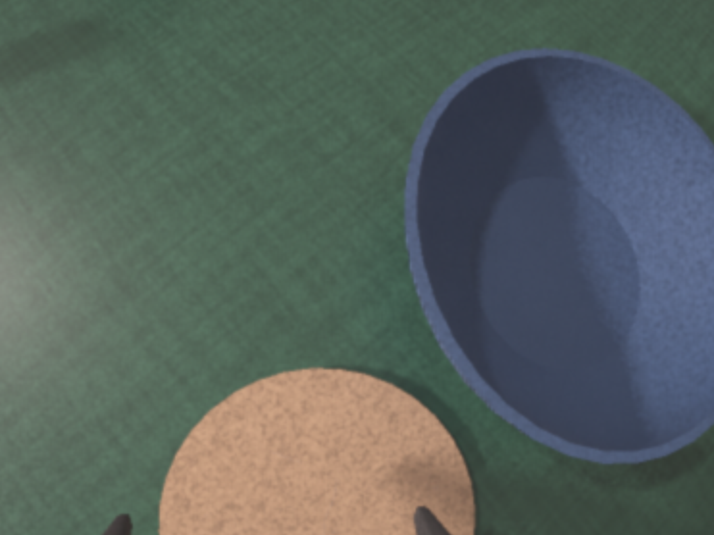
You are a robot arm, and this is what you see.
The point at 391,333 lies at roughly 166 millimeters from the camera.
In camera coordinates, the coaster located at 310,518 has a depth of 143 millimeters.
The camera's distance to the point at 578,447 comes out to 124 millimeters.
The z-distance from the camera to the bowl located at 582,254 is 178 millimeters.
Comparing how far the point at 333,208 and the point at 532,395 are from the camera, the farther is the point at 333,208.
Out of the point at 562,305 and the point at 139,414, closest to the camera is the point at 139,414.
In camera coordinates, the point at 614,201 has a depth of 184 millimeters.
